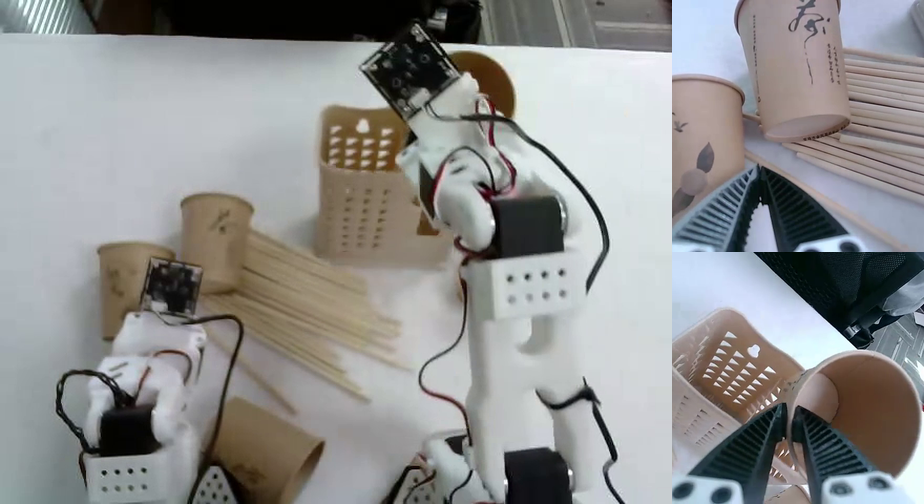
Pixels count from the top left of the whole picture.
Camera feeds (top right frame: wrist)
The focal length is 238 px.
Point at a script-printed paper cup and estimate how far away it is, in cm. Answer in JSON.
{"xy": [800, 68], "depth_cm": 11.8}
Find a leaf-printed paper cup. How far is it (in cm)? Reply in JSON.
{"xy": [685, 152], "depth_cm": 12.7}
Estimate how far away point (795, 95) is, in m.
0.117
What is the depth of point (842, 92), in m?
0.125
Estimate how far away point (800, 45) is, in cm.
12.0
